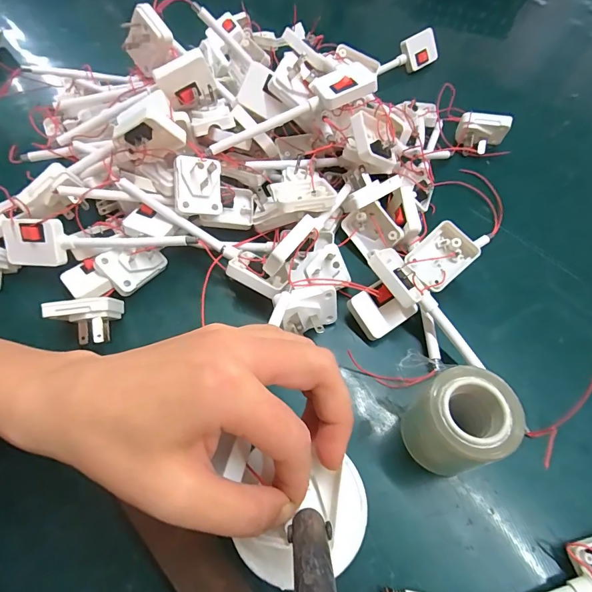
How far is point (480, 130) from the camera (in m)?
0.388
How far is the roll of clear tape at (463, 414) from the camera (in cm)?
23.5
